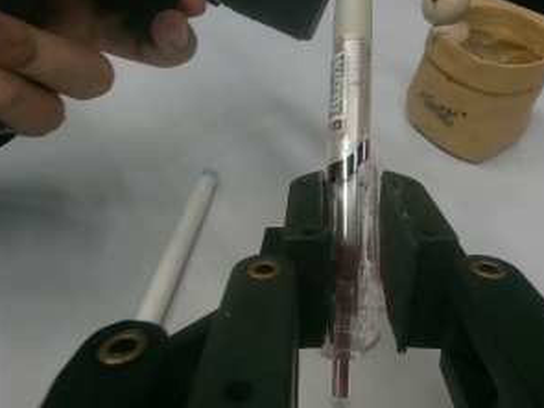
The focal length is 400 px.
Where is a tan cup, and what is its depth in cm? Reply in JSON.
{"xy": [480, 78], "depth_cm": 23.0}
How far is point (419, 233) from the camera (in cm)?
7.0
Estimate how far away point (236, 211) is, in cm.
25.2
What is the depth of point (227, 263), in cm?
22.7
